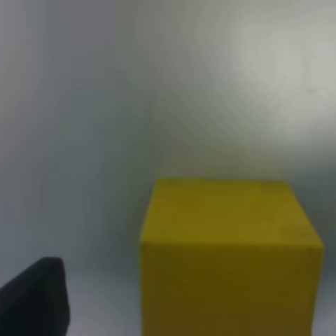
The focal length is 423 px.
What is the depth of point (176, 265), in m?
0.096
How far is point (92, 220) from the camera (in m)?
0.131
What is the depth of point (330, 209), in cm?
13.2
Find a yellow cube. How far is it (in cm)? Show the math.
Pixel: (229, 256)
Edge pixels: (140, 257), (322, 257)
Size in pixels = 322 - 140 = 182 px
Physical size ≈ 4.1 cm
Distance from the camera = focal length × physical size / size in pixels = 423 × 4.1 / 182 = 9.5 cm
